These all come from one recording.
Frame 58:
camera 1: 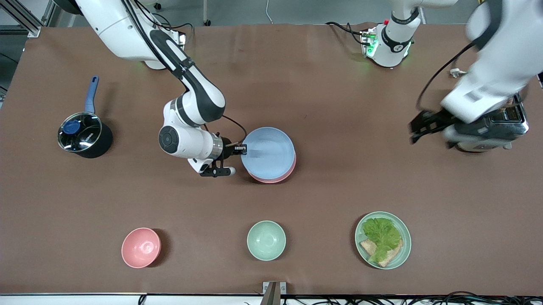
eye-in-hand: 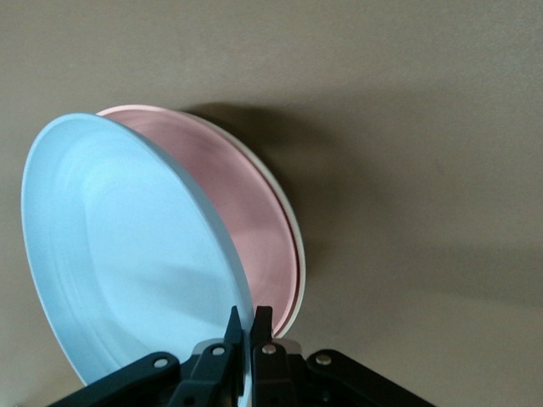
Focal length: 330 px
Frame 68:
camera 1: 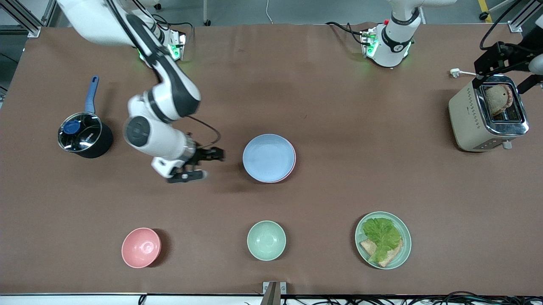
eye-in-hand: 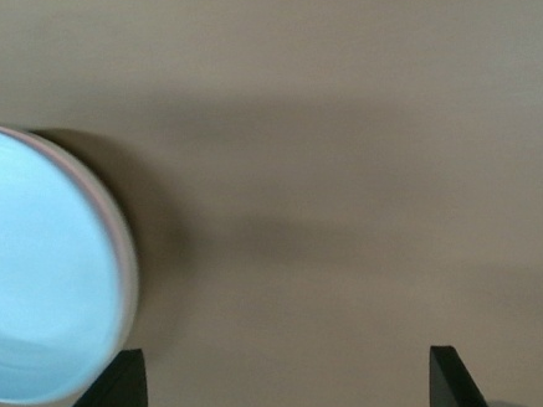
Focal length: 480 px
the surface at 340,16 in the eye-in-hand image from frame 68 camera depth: 28.6 cm
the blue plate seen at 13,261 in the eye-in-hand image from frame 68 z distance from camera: 36.8 cm
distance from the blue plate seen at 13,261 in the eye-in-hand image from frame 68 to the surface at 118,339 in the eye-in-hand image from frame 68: 9.9 cm
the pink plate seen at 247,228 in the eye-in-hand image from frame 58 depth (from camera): 20.3 cm
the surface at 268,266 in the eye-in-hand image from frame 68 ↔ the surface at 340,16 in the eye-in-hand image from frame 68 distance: 17.2 cm
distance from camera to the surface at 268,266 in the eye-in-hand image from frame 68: 33.8 cm
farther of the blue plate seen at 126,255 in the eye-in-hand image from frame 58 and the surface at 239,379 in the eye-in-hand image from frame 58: the blue plate seen at 126,255 in the eye-in-hand image from frame 58
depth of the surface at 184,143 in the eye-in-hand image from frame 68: 33.3 cm
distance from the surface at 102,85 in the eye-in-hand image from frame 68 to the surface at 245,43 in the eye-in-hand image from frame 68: 10.5 cm
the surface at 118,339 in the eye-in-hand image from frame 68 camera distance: 34.9 cm
